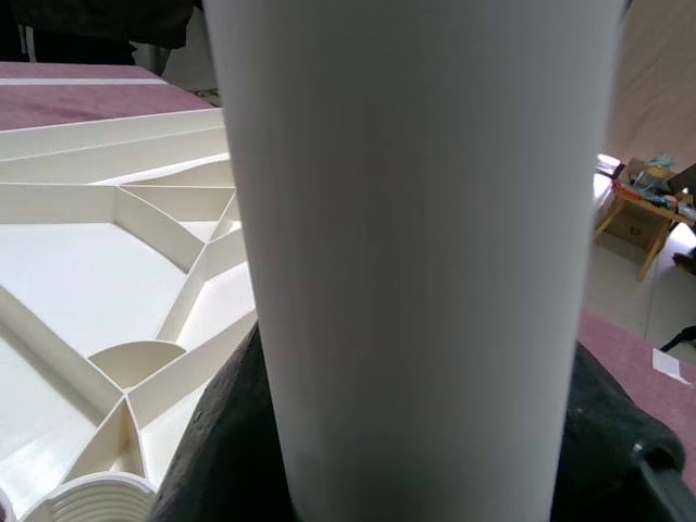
Input: How far does the camera sit from point 685,407?
Output: About 0.354 m.
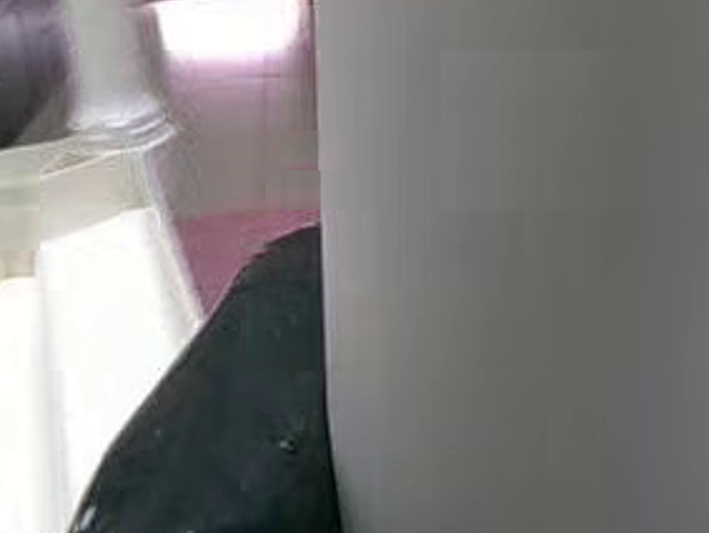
Input: How far does the camera sit from the leg at 642,68?
Output: About 0.049 m.
